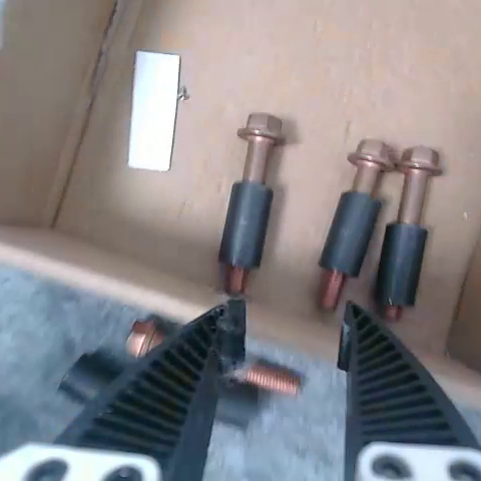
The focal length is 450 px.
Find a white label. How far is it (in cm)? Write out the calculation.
Pixel: (153, 110)
Endpoints: (149, 168), (158, 53)
Size in pixels = √((158 - 149)² + (168 - 53)²) = 115 px
True size ≈ 5.0 cm
Depth = focal length × true size / size in pixels = 450 × 5.0 / 115 = 19.6 cm
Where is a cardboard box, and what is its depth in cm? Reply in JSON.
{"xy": [14, 246], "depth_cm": 13.1}
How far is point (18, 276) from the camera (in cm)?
19.2
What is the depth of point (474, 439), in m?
0.08
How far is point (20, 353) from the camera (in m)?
0.19
